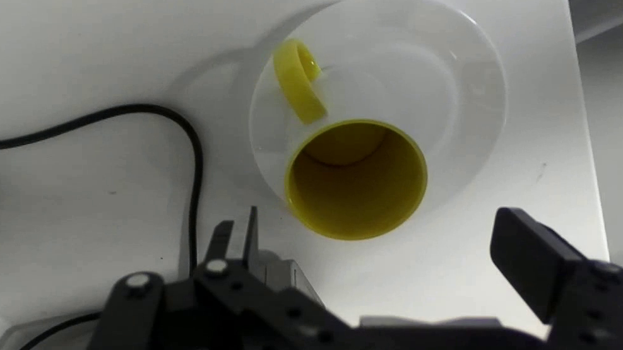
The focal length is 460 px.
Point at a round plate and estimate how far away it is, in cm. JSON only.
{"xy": [402, 38], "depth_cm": 30.4}
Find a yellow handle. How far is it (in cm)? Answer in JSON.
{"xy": [295, 64], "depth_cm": 25.1}
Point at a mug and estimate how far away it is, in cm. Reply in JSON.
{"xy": [351, 162], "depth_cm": 34.8}
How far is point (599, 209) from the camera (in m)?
0.400
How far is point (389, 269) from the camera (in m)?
0.425
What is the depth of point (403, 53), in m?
0.311
